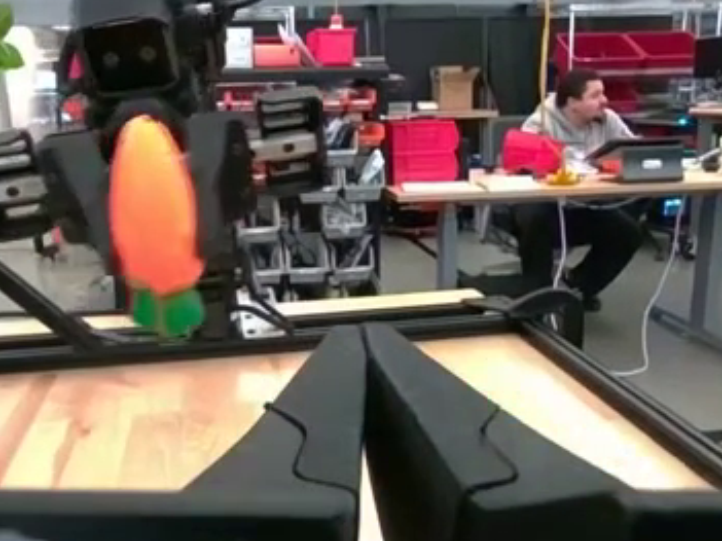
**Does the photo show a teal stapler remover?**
no

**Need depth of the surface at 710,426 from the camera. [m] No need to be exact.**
2.2 m

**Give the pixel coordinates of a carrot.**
153,202

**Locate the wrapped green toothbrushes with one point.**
not in frame

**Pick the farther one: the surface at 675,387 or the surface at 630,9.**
the surface at 630,9

